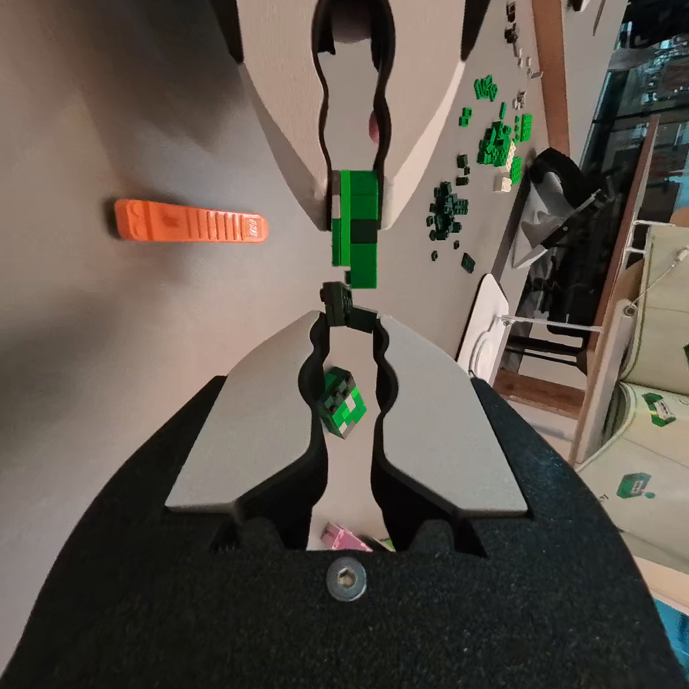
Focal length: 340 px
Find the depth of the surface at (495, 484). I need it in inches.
Roughly 2.6 inches.
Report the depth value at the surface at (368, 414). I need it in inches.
About 12.6 inches.
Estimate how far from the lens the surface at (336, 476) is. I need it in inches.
I'd estimate 11.9 inches.
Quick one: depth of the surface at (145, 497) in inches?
Around 2.5 inches.
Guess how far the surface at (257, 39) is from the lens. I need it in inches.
Close to 4.0 inches.
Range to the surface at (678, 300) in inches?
Depth: 14.5 inches.
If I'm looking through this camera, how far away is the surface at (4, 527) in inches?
Its depth is about 5.3 inches.
